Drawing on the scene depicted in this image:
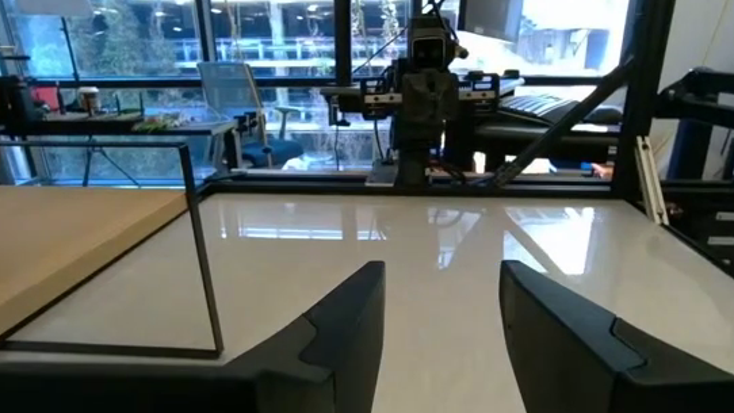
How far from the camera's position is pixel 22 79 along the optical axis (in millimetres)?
2010

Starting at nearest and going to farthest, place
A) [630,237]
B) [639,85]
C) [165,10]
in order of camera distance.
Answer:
[630,237] → [639,85] → [165,10]

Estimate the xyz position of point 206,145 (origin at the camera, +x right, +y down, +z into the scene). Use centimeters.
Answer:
(-77.0, -29.4, 215.5)

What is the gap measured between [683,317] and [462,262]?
9.09 inches

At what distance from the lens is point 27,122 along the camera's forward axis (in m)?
2.032

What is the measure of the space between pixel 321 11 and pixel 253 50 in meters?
0.568

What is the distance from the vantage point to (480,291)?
464 mm

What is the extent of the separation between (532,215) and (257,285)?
16.67 inches

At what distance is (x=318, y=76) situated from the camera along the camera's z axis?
328.3cm

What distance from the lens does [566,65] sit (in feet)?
10.403

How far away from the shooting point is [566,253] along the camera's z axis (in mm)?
543

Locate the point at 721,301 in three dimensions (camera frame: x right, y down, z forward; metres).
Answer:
(0.369, 0.099, 0.433)

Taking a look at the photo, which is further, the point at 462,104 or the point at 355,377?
the point at 462,104

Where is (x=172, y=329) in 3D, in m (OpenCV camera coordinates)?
(-0.181, 0.115, 0.418)

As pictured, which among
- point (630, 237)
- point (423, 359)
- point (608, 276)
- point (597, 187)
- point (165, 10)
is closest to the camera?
point (423, 359)

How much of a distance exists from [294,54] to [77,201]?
3.145m

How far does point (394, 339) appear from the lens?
0.394 m

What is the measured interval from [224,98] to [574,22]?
8.337 ft

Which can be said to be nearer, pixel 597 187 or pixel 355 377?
pixel 355 377

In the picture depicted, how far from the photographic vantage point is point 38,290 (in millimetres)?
205

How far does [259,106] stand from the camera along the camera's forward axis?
2.928 meters

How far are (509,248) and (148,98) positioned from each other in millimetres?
3416
